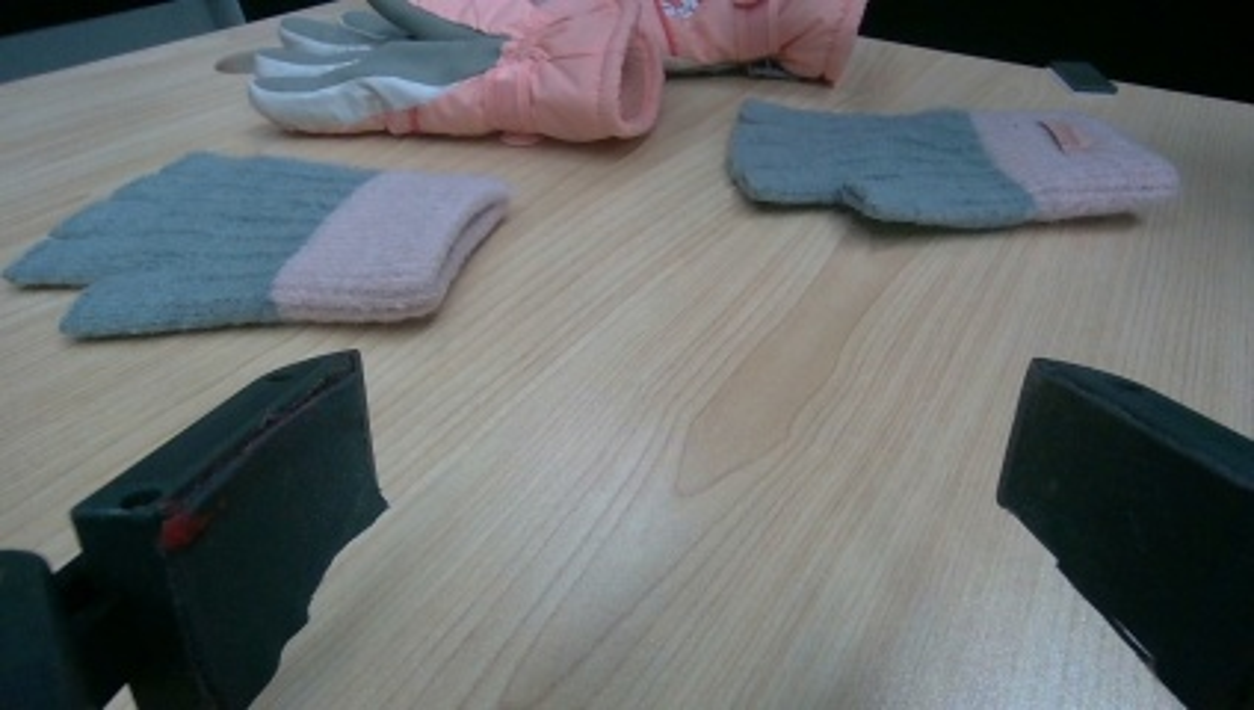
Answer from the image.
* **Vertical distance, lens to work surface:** 126 mm
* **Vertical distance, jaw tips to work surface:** 45 mm
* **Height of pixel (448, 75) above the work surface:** 29 mm
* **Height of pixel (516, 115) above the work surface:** 19 mm
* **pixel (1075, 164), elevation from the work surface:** 15 mm
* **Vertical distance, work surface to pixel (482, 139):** 0 mm
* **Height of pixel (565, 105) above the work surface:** 26 mm
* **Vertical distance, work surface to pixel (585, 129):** 16 mm
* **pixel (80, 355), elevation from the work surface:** 0 mm
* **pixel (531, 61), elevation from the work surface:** 37 mm
